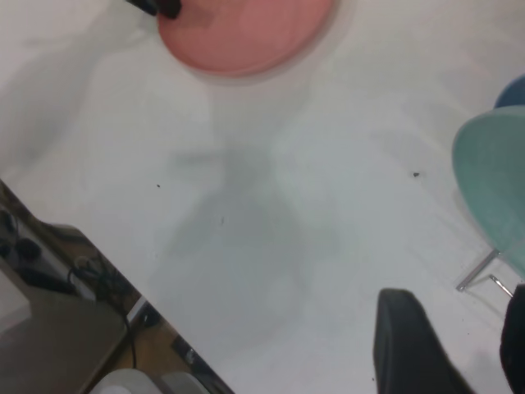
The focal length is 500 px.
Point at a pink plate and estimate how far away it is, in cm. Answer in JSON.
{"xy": [221, 37], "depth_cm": 55.6}
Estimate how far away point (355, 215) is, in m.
0.44
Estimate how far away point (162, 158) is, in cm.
53.2
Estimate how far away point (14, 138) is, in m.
0.61
